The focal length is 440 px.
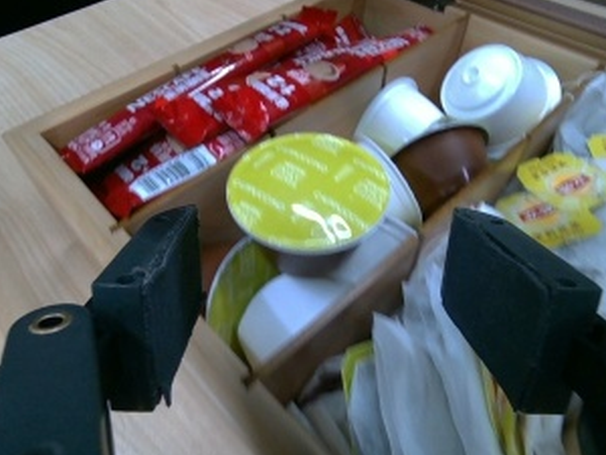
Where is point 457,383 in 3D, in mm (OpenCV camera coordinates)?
(37, 38, 107)

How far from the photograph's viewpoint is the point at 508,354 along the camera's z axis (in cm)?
7.9

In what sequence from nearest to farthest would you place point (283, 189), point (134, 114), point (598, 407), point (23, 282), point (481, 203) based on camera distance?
point (598, 407) < point (283, 189) < point (481, 203) < point (134, 114) < point (23, 282)

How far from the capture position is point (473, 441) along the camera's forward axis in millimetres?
100

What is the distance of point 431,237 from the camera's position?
0.144 meters

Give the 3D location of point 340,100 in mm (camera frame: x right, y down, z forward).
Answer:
(16, -56, 194)

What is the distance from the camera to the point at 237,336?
0.157 m

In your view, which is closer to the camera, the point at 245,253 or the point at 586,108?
the point at 245,253

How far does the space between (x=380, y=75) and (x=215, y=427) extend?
169 mm

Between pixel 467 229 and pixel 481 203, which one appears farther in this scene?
pixel 481 203

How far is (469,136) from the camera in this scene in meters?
0.192

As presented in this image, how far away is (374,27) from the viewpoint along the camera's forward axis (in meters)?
0.274

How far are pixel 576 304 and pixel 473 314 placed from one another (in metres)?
0.022

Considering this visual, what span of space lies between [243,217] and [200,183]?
0.034 meters

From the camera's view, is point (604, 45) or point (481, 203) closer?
point (481, 203)

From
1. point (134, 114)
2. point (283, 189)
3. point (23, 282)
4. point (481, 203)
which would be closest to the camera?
point (283, 189)

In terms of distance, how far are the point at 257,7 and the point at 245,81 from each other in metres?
0.249

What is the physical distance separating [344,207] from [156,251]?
7.2cm

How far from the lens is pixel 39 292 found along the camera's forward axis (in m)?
0.213

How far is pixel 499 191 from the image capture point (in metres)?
0.181

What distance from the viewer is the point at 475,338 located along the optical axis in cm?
8.8

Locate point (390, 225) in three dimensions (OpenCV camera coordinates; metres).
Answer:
(0.029, -0.001, 0.147)

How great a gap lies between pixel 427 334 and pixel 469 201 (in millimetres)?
62
